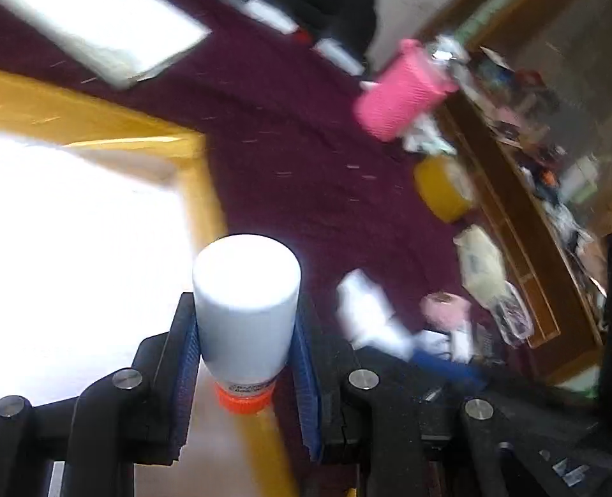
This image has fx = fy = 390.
1. Give me the range from the camera to the spot at x=80, y=493. [cm] Round it. Reply in plain English.
Estimated at 5 cm.
2. Give me the range from the camera to the spot at x=577, y=236. [cm] Round it. Reply in plain English.
Estimated at 102 cm.
3. Give me the range from the camera to the spot at x=302, y=211. [cm] Round it. Reply in plain English.
Estimated at 34 cm.
4. Give me the range from the camera to the spot at x=9, y=81. [cm] Round it. Reply in plain English.
Estimated at 14 cm.
5. Give me the range from the camera to the spot at x=180, y=80. [cm] Round it. Reply in plain English.
Estimated at 31 cm.
6. Give me the range from the camera to the spot at x=542, y=29. [cm] Round it. Reply in plain English.
Estimated at 127 cm.
